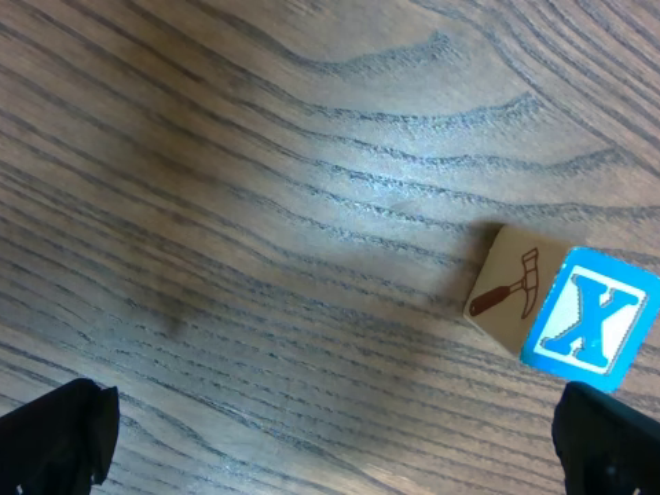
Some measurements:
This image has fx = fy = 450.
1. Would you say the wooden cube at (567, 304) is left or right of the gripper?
right
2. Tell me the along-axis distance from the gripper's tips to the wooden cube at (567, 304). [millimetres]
roughly 18 mm
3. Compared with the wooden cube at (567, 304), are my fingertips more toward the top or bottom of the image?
bottom
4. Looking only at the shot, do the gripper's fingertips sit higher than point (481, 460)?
yes
